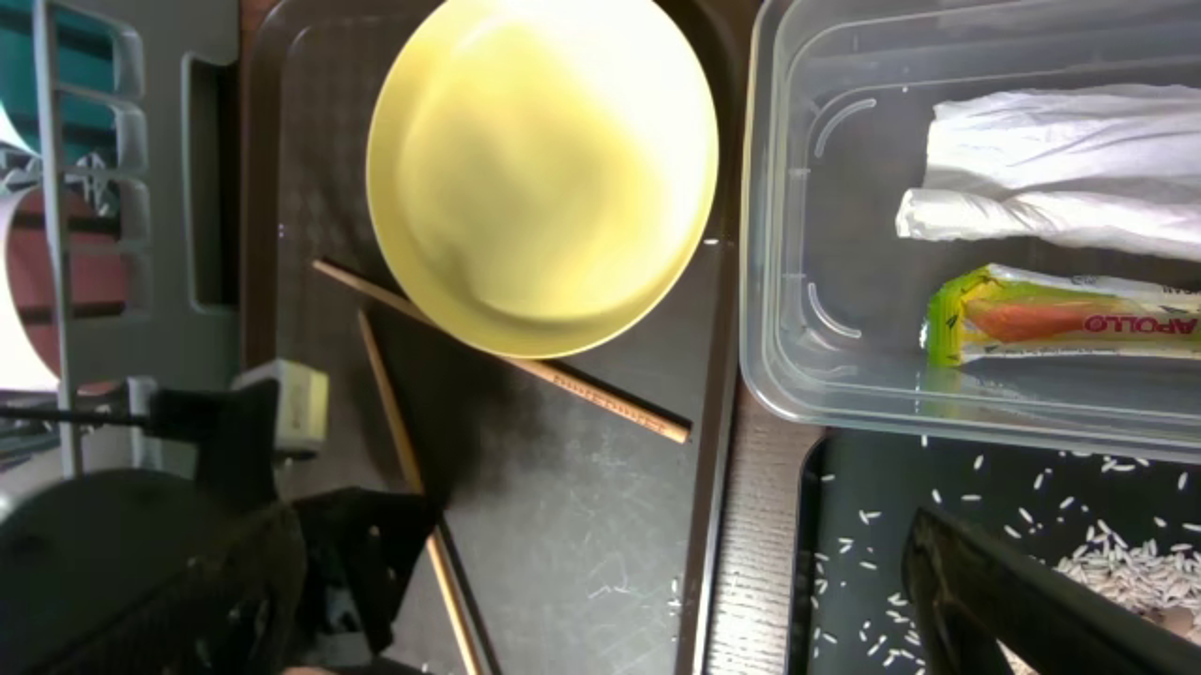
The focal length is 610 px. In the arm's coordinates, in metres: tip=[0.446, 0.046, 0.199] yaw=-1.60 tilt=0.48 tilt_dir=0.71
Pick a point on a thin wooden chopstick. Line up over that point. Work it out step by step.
Thin wooden chopstick: pixel (539, 368)
Where the gripper would land: (739, 377)
Offset right in the image ≈ -0.103 m
Offset up in the image ≈ -0.001 m
Image right, in the arm's axes = (cos(yaw), sin(yaw)) = (cos(-1.60), sin(-1.60)) = (-0.029, -1.000)
Image up, in the arm's axes = (-sin(yaw), cos(yaw)) = (1.000, -0.029)
Move = offset right * image right + offset up * image up = -0.103 * (-0.029, -1.000) + (-0.001) * (1.000, -0.029) = (0.002, 0.103) m
New position = tip + move = (0.446, 0.046) + (0.002, 0.103) = (0.448, 0.149) m
Length of the move = sqrt(0.002^2 + 0.103^2) = 0.103 m
Lined up already (within 0.02 m)? 0.103 >= 0.02, so no
